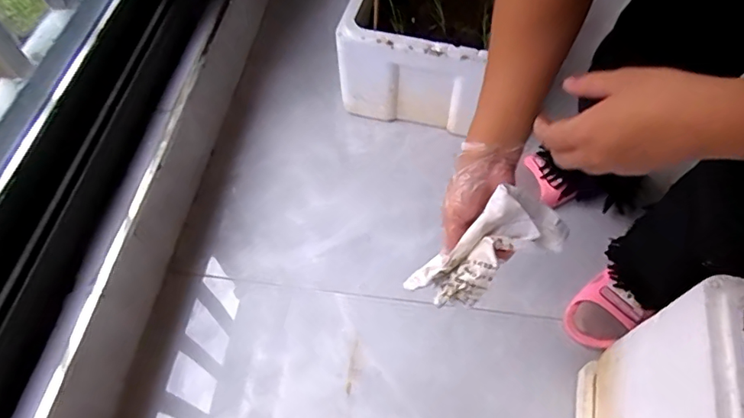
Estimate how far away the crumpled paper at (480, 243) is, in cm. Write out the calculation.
Edges: (541, 202), (438, 307)
Real size ≈ 14.5 cm
Apparent size = √((541 − 438)² + (307 − 202)²) = 147 px
Focal length ≈ 500 px
Distance from the camera = focal length × real size ÷ apparent size = 500 × 14.5 ÷ 147 = 49.3 cm
